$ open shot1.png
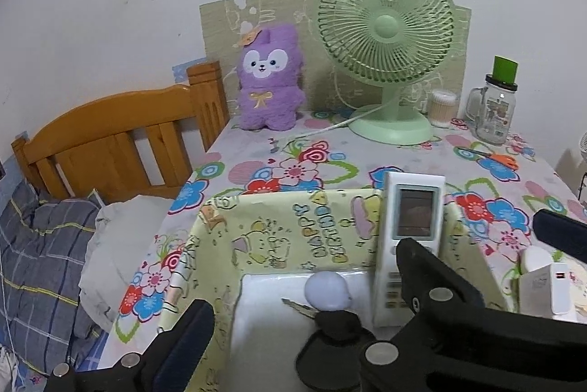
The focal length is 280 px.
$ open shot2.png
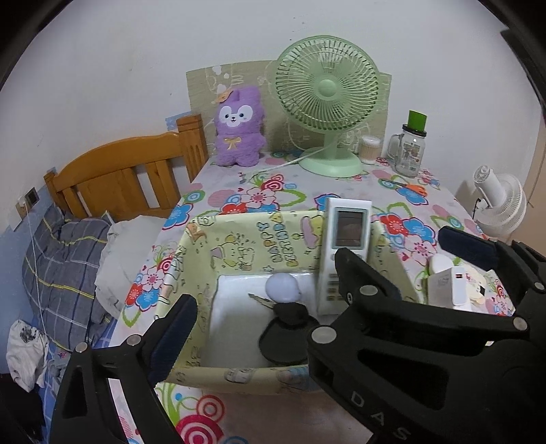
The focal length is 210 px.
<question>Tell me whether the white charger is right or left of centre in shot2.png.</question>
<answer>right</answer>
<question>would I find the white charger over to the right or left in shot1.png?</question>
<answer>right</answer>
